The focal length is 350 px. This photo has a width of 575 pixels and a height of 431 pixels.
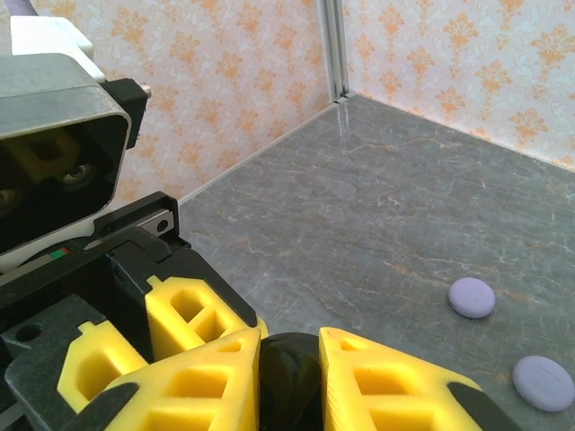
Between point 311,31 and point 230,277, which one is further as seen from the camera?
point 311,31

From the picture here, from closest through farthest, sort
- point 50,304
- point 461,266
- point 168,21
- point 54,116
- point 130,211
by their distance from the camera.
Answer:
point 54,116, point 50,304, point 130,211, point 461,266, point 168,21

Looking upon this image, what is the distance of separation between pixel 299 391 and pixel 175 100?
659 millimetres

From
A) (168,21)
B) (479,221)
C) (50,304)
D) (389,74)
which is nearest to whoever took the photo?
(50,304)

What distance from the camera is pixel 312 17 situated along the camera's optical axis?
0.748 meters

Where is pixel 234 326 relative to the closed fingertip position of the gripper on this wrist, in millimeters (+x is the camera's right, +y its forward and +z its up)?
(-20, 26, -4)

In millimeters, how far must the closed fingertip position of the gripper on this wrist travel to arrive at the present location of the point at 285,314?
379

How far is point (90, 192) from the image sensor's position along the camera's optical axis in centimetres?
9.6

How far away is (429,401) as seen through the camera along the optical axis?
0.058 meters

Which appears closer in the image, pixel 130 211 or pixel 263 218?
pixel 130 211

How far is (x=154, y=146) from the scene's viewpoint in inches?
26.30

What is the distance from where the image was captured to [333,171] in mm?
639

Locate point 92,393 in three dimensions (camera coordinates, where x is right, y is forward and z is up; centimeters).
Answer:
(-5.3, 9.4, -4.9)

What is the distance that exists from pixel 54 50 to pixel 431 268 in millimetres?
459

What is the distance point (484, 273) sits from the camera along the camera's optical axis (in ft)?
1.452

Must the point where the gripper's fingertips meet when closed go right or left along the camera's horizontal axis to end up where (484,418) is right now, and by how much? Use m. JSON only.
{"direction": "right", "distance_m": 0.030}

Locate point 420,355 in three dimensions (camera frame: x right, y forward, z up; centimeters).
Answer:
(14.4, 39.1, -16.0)

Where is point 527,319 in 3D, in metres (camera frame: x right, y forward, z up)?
(0.268, 0.394, -0.121)

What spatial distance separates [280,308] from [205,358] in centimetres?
40.6

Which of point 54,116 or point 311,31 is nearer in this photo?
point 54,116

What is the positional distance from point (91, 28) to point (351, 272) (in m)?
0.525

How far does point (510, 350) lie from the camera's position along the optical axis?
1.229ft

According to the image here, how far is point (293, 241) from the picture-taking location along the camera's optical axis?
1.782 feet

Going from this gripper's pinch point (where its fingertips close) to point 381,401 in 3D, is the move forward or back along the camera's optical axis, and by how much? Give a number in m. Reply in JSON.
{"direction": "back", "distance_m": 0.035}

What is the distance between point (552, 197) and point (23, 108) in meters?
0.612

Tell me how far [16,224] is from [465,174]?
0.602 meters

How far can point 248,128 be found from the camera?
2.572 ft
